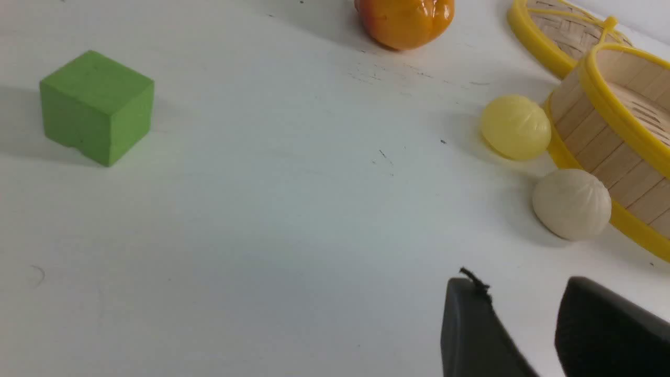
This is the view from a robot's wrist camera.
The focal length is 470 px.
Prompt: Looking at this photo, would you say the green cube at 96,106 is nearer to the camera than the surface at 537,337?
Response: Yep.

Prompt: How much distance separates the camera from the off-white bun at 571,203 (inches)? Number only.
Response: 12.3

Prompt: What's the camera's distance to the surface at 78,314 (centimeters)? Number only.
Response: 18.2

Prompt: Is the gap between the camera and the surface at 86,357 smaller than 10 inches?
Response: Yep.

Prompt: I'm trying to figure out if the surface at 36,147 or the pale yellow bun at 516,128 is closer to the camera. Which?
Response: surface at 36,147

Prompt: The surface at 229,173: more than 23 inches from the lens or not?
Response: Nope.

